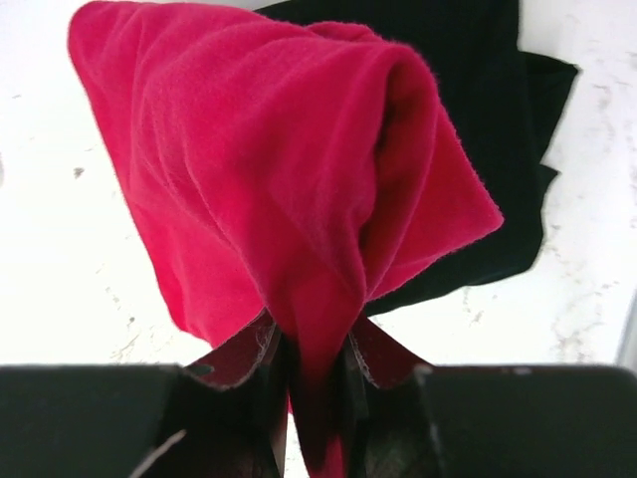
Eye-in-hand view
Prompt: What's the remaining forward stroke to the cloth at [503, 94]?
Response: Counting only the direction the gripper points, the cloth at [503, 94] is ahead of the jaw tips by 0.168 m.

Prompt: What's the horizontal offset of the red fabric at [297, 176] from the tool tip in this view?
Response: The off-center distance of the red fabric from the gripper centerline is 0.003 m left.

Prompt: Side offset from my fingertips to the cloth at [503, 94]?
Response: The arm's lateral step to align the jaws with the cloth at [503, 94] is 0.132 m right.

